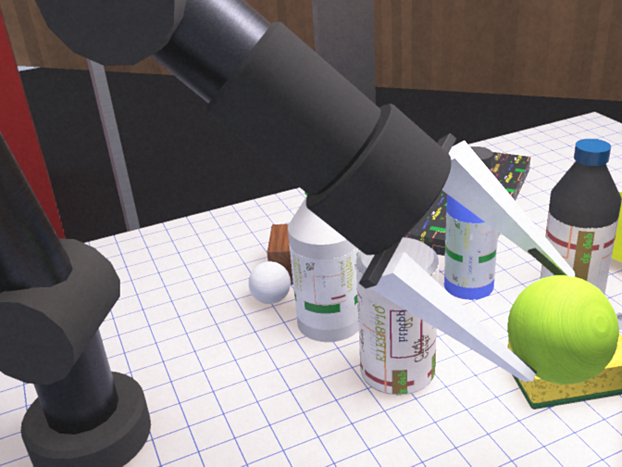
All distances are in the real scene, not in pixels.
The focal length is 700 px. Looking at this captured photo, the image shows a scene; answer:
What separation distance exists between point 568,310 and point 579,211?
226 millimetres

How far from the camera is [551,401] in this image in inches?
22.34

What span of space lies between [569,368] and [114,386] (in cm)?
34.2

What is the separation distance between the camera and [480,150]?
65.0cm

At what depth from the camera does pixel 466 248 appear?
0.67 m

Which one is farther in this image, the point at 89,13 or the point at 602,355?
the point at 602,355

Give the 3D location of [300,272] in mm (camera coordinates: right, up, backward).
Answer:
(-9, -35, -633)

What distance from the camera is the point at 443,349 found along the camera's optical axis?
64.0cm

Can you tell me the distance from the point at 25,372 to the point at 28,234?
10.0cm

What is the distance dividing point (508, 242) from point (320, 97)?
48.2 cm

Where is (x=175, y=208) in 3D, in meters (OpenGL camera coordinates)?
(-0.548, 0.099, -2.858)

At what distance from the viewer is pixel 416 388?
58.9 cm

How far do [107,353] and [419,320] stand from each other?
1.003 ft

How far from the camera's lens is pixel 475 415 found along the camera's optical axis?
0.57 meters

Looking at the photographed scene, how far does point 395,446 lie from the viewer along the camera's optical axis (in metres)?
0.55

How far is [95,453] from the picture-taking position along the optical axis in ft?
1.72

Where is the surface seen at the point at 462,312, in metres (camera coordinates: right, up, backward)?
(0.087, -0.046, -0.402)

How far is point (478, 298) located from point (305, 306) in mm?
180

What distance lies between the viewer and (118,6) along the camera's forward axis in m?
0.34
